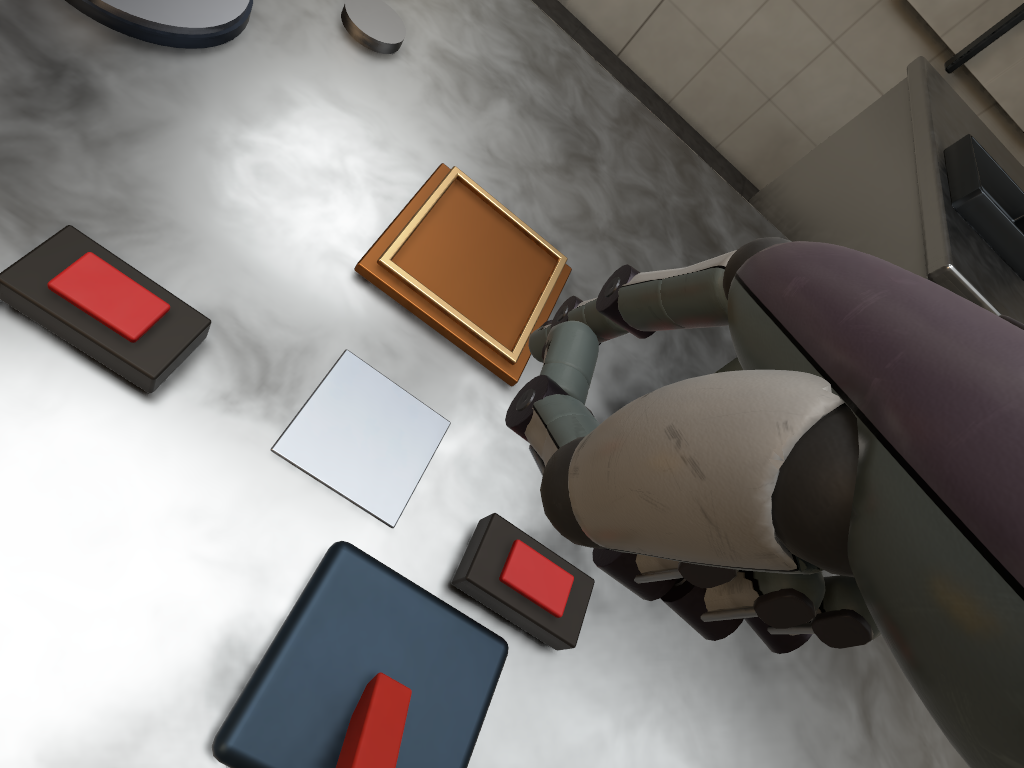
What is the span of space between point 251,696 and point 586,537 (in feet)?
0.871

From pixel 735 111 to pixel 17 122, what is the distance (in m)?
2.858

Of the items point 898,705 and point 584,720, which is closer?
point 584,720

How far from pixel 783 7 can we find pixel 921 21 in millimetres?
480

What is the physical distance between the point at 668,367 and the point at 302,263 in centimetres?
35.2

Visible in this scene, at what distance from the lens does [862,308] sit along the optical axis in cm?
8.6

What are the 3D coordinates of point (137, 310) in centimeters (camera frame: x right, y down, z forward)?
(-20.4, -4.0, 34.3)

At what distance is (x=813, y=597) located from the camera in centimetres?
11.7

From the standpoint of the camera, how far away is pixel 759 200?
2206mm

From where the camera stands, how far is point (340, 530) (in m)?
0.381

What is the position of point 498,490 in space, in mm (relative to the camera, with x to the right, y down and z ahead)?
(-10, 77, 452)

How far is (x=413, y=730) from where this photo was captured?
340 mm

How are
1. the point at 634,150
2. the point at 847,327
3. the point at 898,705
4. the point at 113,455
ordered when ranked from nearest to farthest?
the point at 847,327 → the point at 113,455 → the point at 898,705 → the point at 634,150

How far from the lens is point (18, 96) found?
385mm

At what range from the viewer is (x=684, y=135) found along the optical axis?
2766 millimetres

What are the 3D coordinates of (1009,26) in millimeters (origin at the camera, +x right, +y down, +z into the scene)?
(1622, -1165, 2052)

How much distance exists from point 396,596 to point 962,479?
34.3 cm

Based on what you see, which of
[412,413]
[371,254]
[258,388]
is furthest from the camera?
[371,254]

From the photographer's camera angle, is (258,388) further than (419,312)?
No

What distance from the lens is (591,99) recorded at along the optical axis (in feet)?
2.435

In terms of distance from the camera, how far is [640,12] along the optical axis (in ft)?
8.468

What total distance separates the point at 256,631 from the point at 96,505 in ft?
0.342

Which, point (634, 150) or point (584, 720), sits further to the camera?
point (634, 150)
